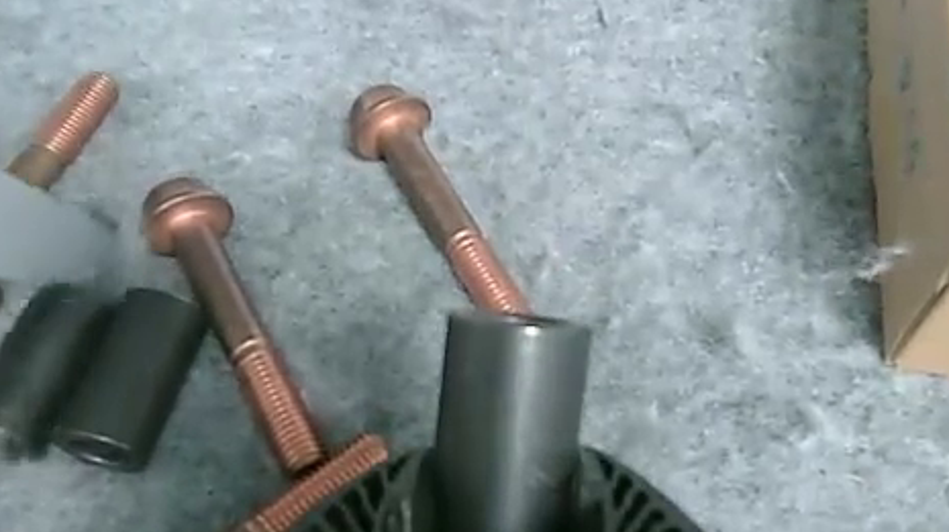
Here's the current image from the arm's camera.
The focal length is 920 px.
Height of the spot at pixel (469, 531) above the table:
5.5 centimeters
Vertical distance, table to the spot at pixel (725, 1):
0.0 centimeters
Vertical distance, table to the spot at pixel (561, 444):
5.9 centimeters
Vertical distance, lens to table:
17.5 centimeters
